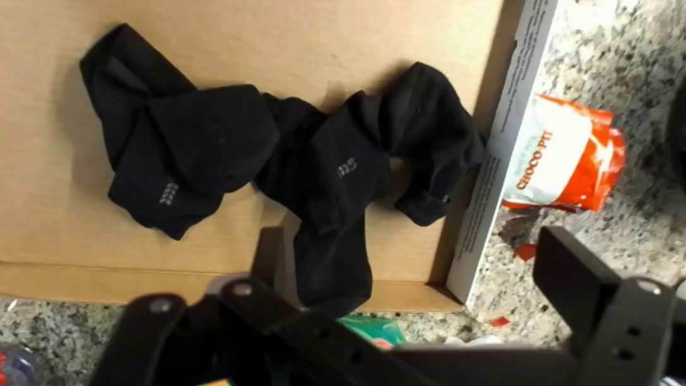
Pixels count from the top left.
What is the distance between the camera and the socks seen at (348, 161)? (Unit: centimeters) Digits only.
36.1
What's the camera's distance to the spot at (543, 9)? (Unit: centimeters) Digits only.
37.2
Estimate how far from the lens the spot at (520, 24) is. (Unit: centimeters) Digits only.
38.8
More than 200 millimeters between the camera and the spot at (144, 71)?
Yes.
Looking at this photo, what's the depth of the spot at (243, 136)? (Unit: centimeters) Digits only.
33.4
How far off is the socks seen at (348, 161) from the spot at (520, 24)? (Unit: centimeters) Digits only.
18.3
